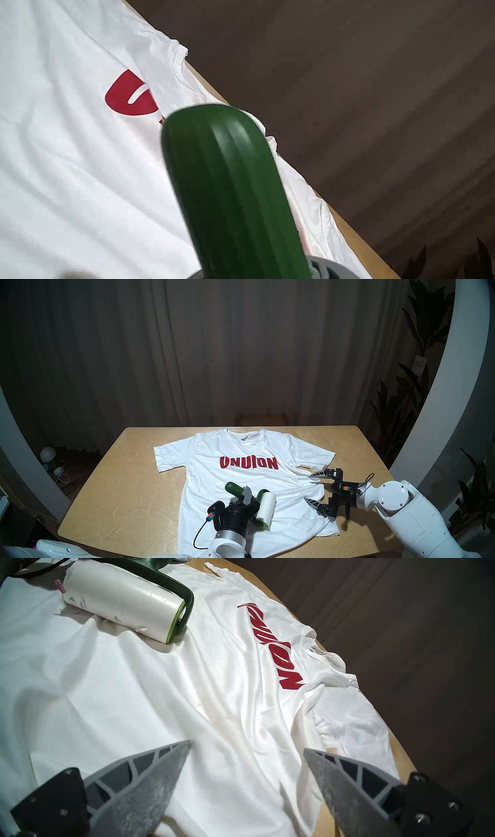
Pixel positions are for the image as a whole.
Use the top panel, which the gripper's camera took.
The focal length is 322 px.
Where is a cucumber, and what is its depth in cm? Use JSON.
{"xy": [238, 207], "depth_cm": 8.2}
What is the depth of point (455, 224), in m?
1.332
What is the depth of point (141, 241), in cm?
16.2
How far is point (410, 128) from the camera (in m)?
1.143
